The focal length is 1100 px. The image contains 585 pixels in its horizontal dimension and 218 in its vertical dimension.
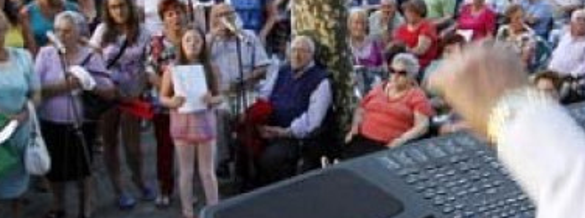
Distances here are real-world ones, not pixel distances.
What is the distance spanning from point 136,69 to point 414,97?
5.33 ft

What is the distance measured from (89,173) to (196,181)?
1072 mm

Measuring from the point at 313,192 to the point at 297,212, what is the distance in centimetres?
9

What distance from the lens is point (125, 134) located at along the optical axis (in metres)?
6.66

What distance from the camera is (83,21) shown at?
21.7 feet

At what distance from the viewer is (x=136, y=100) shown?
654 cm

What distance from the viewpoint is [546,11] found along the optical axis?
9.58m

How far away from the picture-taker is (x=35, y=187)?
683 centimetres

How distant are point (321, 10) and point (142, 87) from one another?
135cm

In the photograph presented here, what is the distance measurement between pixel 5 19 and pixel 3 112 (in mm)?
600

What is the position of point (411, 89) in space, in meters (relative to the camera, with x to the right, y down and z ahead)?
(0.69, -0.11, 6.35)

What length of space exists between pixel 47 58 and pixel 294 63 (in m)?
1.40

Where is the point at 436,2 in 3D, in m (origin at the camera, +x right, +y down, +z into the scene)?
(1.31, -0.97, 9.96)

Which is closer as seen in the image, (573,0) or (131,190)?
(131,190)

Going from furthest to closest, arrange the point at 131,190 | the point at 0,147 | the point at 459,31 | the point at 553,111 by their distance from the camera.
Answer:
the point at 459,31 → the point at 131,190 → the point at 0,147 → the point at 553,111

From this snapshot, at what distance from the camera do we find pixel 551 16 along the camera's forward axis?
9.61 meters

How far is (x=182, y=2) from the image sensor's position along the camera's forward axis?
686 cm

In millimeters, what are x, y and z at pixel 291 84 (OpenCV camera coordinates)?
(-1, -144, 6625)

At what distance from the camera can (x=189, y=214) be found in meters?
6.27

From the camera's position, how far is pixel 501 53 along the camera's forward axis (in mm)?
1359

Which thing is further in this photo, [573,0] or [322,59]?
[573,0]

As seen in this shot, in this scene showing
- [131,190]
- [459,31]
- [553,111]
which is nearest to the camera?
[553,111]

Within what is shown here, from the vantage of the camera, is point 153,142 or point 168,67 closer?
point 168,67
